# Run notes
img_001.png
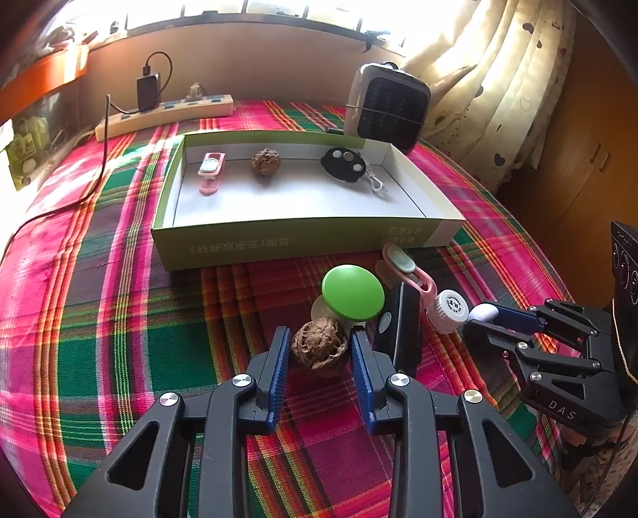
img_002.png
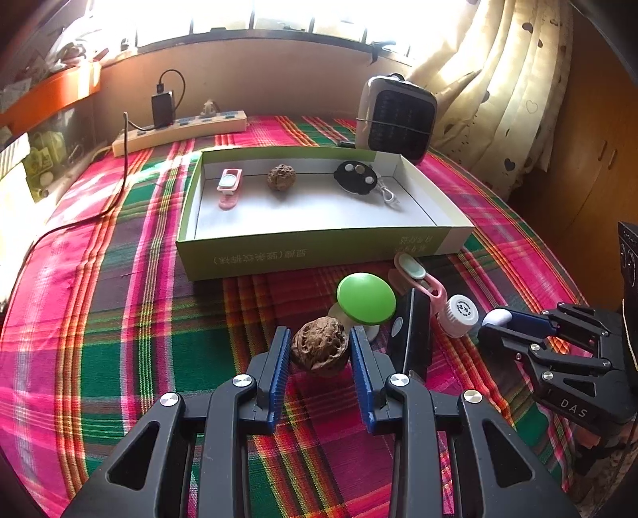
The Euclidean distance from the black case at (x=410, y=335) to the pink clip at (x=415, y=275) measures 1.9 inches.
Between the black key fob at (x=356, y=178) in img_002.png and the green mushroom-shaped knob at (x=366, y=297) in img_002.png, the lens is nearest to the green mushroom-shaped knob.
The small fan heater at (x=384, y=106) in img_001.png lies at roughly 10.7 inches from the camera.
